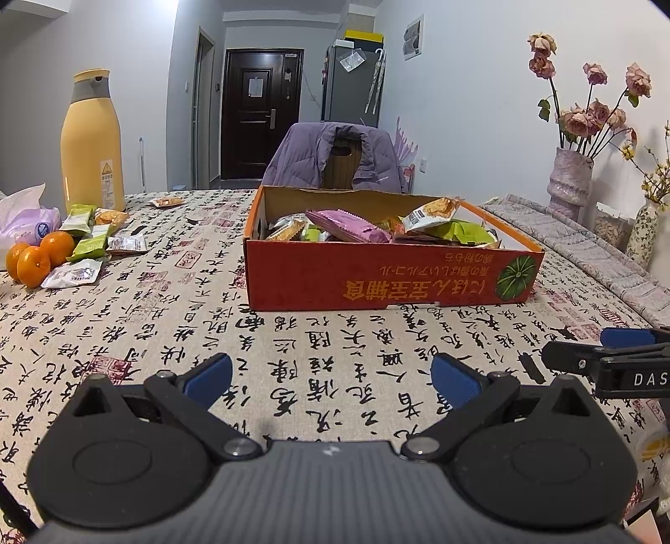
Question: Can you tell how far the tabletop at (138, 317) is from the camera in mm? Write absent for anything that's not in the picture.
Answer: 247 millimetres

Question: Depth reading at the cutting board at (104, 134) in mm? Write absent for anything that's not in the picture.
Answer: absent

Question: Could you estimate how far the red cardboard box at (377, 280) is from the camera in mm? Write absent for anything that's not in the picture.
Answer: 278 millimetres

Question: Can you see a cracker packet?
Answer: yep

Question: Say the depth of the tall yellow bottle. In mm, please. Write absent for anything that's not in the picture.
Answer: 404 millimetres

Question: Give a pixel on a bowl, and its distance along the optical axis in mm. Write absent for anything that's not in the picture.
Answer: absent

